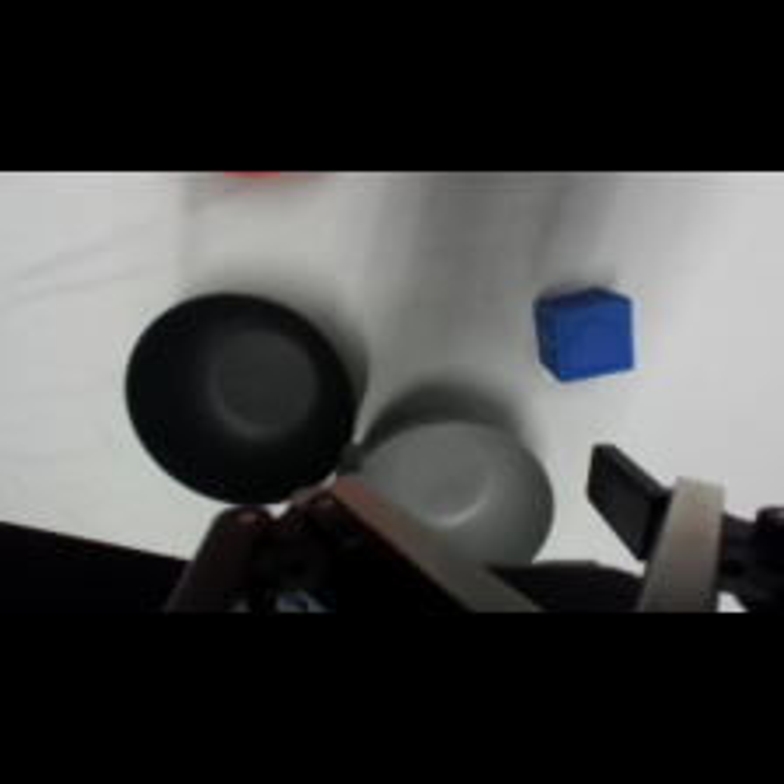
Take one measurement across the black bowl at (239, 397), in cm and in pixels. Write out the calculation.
True span ≈ 17.0 cm
Edges: (168, 472), (314, 326)
Apparent span = sqrt((314 - 168)^2 + (472 - 326)^2) = 206 px
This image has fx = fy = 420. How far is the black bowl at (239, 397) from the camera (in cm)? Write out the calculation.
Depth = focal length * true span / apparent span = 420 * 17.0 / 206 = 34.7 cm
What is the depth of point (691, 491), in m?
0.104
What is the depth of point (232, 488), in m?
0.362
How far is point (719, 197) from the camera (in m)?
0.322
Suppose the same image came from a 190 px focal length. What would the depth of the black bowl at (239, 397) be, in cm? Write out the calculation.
Depth = focal length * true span / apparent span = 190 * 17.0 / 206 = 15.7 cm
